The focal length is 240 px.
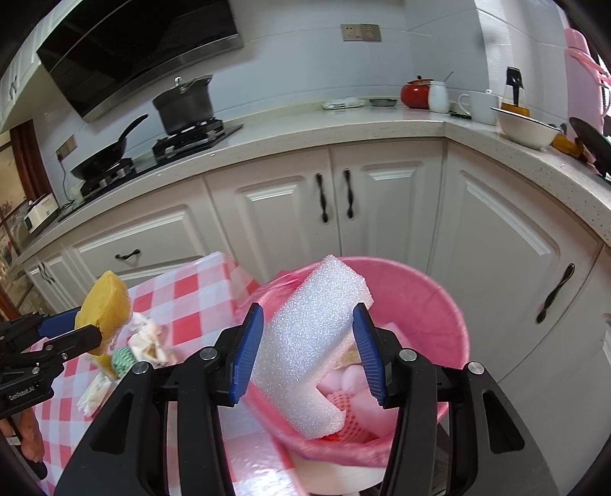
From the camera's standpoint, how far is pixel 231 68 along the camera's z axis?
75.0 cm

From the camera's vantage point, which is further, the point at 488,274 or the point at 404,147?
the point at 404,147

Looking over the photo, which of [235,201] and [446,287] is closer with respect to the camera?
[235,201]

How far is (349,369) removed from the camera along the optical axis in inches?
10.28

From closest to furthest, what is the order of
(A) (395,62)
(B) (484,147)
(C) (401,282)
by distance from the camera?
(C) (401,282) < (B) (484,147) < (A) (395,62)

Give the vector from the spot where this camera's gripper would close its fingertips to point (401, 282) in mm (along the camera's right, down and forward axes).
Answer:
(119, 2, 152)

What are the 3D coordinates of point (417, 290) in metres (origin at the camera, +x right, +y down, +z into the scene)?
(0.136, 0.048, 0.266)

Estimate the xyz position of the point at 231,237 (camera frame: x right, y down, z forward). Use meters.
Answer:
(-0.202, -0.039, 0.604)

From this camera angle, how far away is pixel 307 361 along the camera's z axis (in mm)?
104

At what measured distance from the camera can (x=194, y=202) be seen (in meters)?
0.53

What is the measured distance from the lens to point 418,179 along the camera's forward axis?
53.3cm

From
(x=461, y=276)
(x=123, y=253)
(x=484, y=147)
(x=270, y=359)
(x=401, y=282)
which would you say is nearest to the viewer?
(x=270, y=359)

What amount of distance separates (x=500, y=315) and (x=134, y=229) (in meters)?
0.97

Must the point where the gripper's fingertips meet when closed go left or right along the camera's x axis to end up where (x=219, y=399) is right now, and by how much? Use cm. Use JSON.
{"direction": "left", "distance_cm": 2.8}

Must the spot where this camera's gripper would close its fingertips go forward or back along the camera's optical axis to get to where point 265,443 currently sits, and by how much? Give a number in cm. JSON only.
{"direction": "forward", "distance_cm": 6.1}

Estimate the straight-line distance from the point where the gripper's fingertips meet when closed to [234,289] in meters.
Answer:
0.32

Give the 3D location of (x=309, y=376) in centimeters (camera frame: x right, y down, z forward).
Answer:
(0.1, 6.0, 10.2)

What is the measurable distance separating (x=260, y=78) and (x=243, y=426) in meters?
1.12

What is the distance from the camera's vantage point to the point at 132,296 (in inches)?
16.55

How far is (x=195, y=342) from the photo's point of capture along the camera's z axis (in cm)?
31.3

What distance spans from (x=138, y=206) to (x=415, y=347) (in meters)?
0.70

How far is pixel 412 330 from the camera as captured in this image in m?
0.29

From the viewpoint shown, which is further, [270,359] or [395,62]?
[395,62]

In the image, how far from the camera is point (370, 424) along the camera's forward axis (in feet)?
0.73

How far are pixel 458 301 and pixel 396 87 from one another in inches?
37.26

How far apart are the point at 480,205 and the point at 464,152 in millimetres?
125

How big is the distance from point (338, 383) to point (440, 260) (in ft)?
1.82
